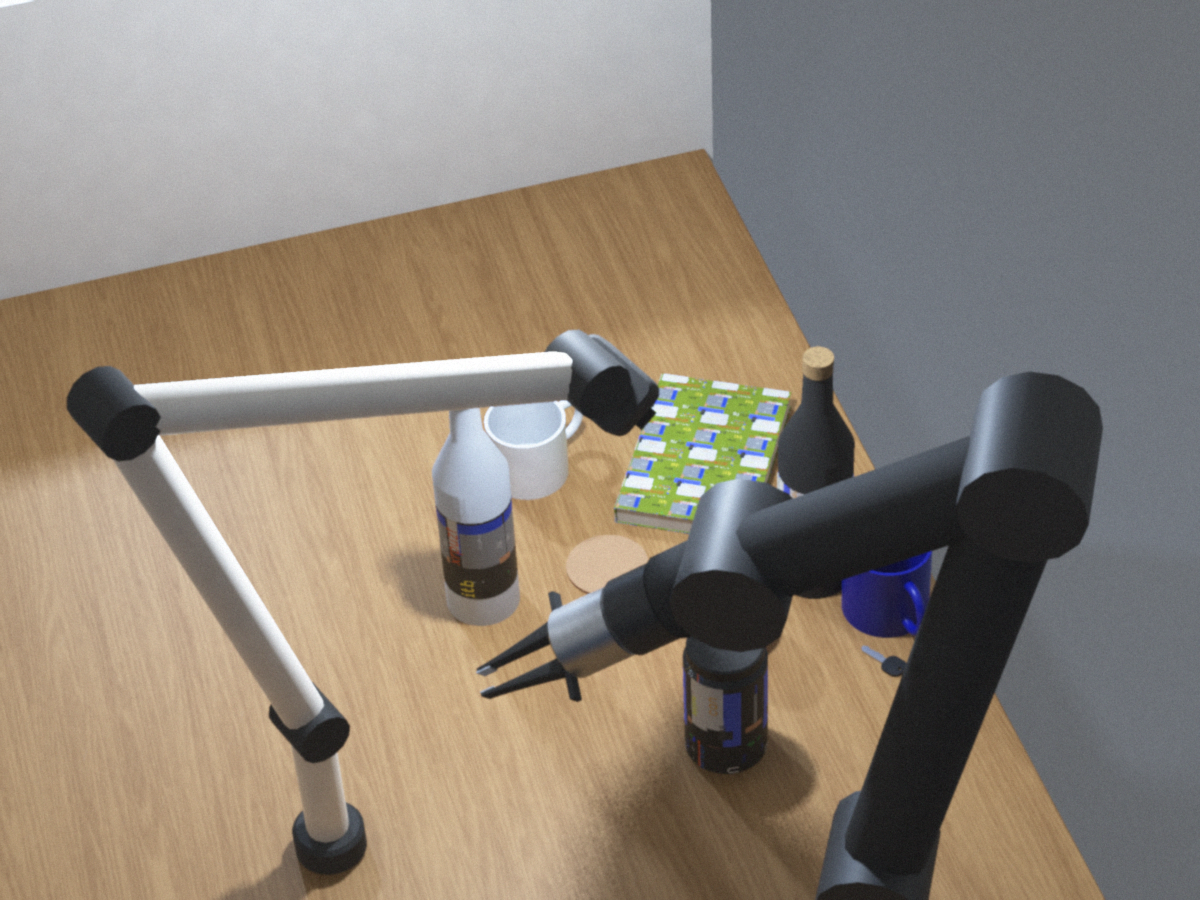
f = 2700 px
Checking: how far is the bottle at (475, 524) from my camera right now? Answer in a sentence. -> It's roughly 2.67 meters from the lens.
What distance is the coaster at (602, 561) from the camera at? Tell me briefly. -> Depth: 2.82 meters.
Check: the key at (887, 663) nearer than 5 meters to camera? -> Yes
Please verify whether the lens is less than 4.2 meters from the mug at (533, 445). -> Yes
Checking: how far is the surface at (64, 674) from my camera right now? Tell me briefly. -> Close to 2.75 meters.
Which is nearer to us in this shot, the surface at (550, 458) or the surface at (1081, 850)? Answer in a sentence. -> It looks like the surface at (550, 458) is nearer.
